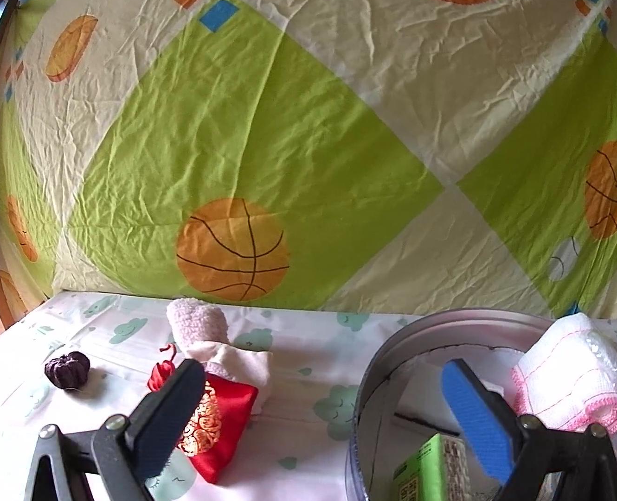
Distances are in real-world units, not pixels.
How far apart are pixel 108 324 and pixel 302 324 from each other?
0.291 metres

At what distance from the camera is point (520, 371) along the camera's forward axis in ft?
0.637

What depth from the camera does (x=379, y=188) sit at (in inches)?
11.30

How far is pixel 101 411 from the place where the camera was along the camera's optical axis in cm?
18.7

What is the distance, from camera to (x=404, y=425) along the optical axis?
0.604 ft

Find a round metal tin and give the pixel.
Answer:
(447, 321)

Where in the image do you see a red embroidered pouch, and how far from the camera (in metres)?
(220, 432), 0.153 metres

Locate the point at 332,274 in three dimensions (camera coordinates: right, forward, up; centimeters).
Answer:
(3.0, 34.9, -3.0)

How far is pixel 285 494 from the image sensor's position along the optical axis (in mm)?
137

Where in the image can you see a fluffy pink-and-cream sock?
(201, 330)

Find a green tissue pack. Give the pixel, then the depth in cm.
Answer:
[419, 488], 9.8 cm

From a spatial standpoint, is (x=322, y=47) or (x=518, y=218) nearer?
(x=322, y=47)

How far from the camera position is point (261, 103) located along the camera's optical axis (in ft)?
0.860

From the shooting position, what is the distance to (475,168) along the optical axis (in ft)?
0.880

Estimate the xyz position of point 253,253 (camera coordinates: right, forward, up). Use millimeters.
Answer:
(-65, 330, -3)

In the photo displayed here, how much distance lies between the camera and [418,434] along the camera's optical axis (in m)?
0.175

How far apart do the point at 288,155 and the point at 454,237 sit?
0.215 metres

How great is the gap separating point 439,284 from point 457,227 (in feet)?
0.266

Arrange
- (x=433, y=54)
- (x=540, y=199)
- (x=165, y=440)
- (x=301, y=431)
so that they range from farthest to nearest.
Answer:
(x=540, y=199), (x=433, y=54), (x=301, y=431), (x=165, y=440)

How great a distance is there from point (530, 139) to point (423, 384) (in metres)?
0.305

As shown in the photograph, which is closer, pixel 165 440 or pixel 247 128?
pixel 165 440
